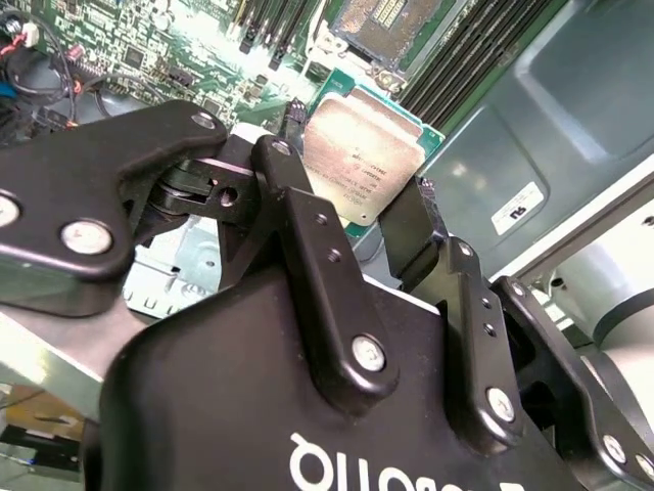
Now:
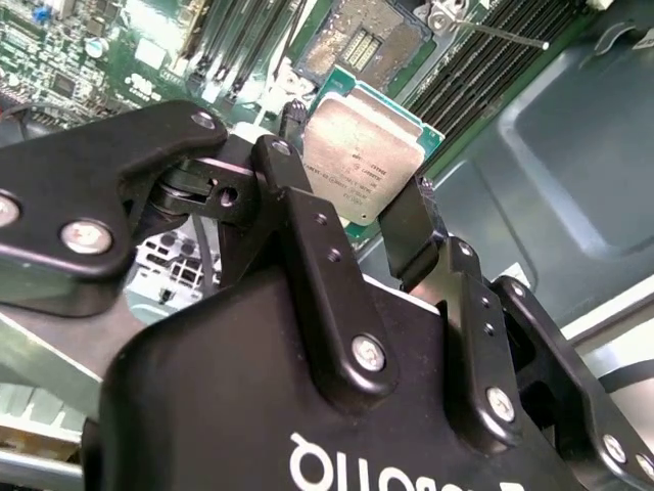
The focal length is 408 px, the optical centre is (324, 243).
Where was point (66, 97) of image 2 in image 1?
[136, 68]
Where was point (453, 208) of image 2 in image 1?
[475, 148]
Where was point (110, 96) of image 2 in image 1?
[173, 65]
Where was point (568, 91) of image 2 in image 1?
[577, 32]
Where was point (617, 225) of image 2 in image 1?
[616, 136]
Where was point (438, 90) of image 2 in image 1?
[458, 41]
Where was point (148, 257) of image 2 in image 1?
hidden
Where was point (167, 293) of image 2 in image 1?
hidden
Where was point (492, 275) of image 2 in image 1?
[510, 195]
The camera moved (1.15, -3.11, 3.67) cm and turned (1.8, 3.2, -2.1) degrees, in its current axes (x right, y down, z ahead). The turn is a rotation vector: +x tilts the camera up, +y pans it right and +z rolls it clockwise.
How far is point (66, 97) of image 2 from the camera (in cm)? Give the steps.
Same point in image 1: (136, 68)
Lens distortion: small
Without the rotation = (136, 68) rotated by (-1.8, -3.2, 2.1) degrees = (117, 71)
Shift in x = 117 − 66 = 51 px
Pixels from centre = 117 − 324 = -207 px
Depth = (focal length × move right − pixels from centre × move ahead) ÷ shift = (408 × 1.15 − (-207) × 3.67) ÷ 51 = (469.2 − (-759.69)) ÷ 51 = 1228.89 ÷ 51 = 24.1 cm
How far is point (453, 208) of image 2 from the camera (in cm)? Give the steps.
Same point in image 1: (475, 148)
Lens distortion: small
Without the rotation = (475, 148) rotated by (-1.8, -3.2, 2.1) degrees = (452, 168)
Shift in y = 168 − 208 = -40 px
Pixels from centre = 168 − 243 = -75 px
Depth = (focal length × move down − pixels from centre × move ahead) ÷ shift = (408 × (-3.11) − (-75) × 3.67) ÷ (-40) = (-1268.88 − (-275.25)) ÷ (-40) = -993.63 ÷ (-40) = 24.8 cm
